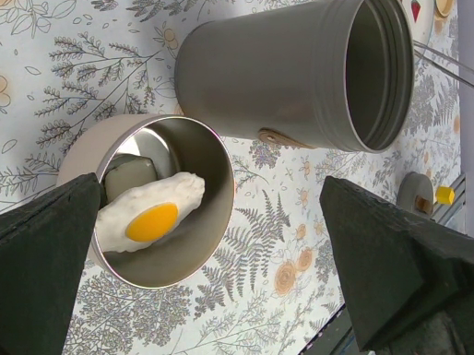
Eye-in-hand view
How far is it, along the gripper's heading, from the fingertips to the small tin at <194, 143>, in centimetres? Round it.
11 cm in the pointing direction.
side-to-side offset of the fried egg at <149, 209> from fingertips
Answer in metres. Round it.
Should be 0.04 m left.
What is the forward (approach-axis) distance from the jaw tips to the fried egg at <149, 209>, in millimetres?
52 mm from the fingertips.
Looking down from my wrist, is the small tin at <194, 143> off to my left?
yes
